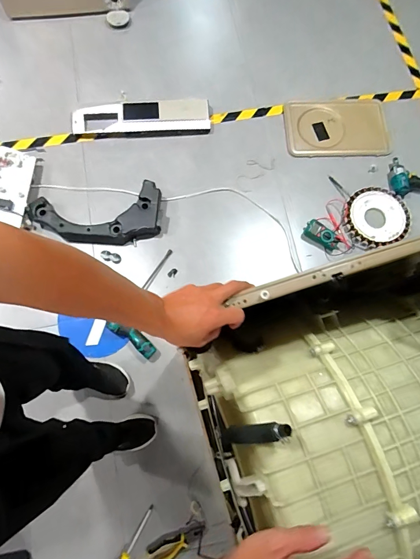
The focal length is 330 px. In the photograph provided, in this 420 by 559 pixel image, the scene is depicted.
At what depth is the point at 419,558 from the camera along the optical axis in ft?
1.55

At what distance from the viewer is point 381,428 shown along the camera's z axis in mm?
481

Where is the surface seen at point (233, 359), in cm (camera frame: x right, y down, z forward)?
(4.0, 13.8, 57.6)

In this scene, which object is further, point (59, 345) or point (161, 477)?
point (161, 477)

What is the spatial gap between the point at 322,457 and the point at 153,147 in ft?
4.30

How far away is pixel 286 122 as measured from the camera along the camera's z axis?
143.0 cm

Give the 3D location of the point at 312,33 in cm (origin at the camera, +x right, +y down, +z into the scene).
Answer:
(45.3, -108.8, 147.4)

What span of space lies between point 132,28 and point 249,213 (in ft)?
3.44

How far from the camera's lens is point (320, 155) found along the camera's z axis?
1409mm

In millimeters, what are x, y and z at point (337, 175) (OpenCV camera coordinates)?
(524, -427, 1373)

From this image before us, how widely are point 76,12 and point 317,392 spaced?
6.258 ft

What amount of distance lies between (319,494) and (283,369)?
172mm

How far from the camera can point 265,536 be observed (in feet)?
1.10

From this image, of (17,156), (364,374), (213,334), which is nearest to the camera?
(213,334)

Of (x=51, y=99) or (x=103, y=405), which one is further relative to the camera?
(x=51, y=99)

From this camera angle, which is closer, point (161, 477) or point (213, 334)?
point (213, 334)

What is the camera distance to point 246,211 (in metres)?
1.35

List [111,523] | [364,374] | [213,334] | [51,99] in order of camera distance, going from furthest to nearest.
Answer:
[51,99] > [111,523] > [364,374] > [213,334]

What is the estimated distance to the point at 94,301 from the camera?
301mm

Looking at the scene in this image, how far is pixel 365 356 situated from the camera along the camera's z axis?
546mm

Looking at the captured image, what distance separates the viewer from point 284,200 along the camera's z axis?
136.4 cm

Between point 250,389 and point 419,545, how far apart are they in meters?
0.31

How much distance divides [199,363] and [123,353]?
460mm
